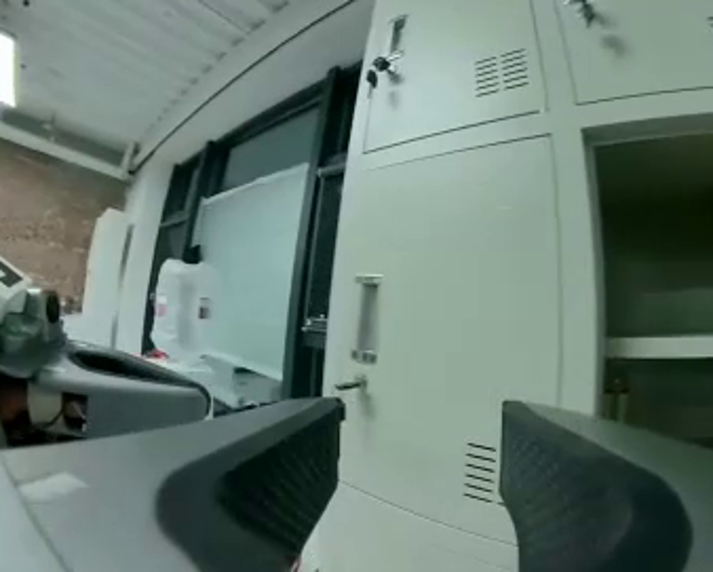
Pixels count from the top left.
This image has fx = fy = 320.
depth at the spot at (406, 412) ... 13.4 in
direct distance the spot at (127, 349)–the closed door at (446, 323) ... 151.2 in
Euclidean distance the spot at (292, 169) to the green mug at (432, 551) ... can't see any green mug
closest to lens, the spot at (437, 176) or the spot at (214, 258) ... the spot at (437, 176)
